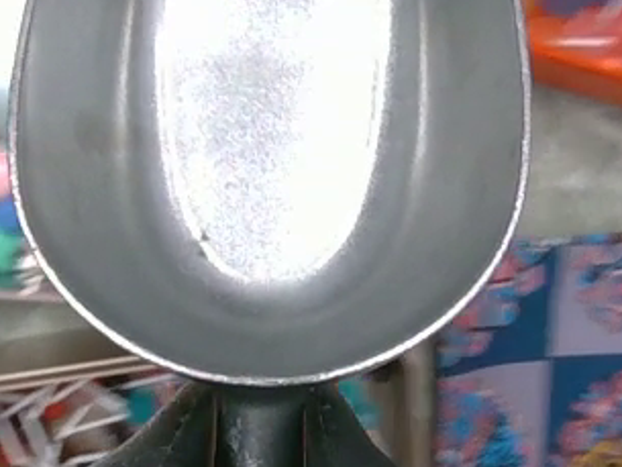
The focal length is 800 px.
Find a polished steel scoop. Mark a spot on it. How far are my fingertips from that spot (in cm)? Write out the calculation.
Where the fingertips would meet: pixel (260, 396), depth: about 14.9 cm
Polished steel scoop: pixel (270, 86), depth: about 14.0 cm
Forward = object depth - fingertip depth = 14.0 - 14.9 = -0.9 cm
Right of the fingertips: about 0.2 cm
Down from the fingertips: about -5.5 cm
Distance = sqrt(forward^2 + right^2 + down^2) = sqrt((-0.9)^2 + 0.2^2 + (-5.5)^2) = 5.6 cm
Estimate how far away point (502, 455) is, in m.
0.385
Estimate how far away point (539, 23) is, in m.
0.332
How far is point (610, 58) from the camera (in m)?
0.336
